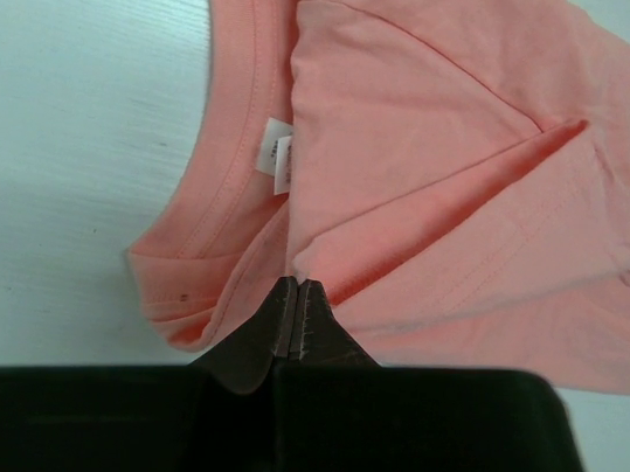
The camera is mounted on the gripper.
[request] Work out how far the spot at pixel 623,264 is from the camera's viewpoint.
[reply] 29.9 cm
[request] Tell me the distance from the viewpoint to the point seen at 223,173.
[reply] 21.3 cm
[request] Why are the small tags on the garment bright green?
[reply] The small tags are not bright green; they are white.
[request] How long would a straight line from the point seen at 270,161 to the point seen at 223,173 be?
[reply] 2.3 cm
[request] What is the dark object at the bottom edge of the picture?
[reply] A black gripper
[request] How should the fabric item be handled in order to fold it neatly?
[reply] Spread it flat and smooth it first.
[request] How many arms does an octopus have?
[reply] An octopus has eight arms.
